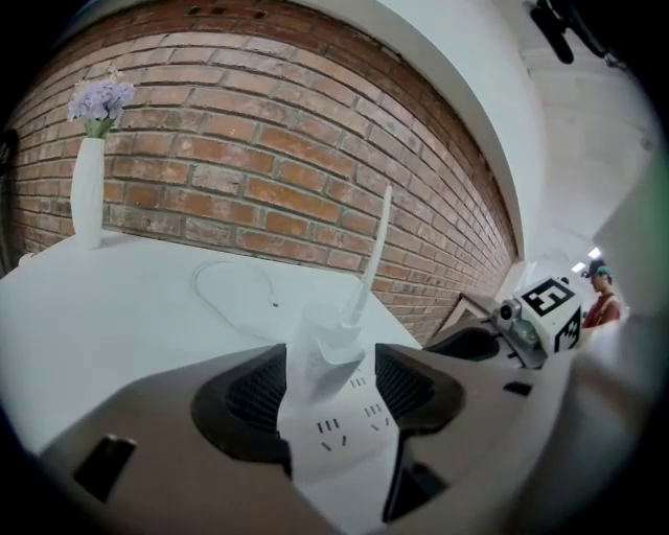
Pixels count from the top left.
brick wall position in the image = (261, 157)
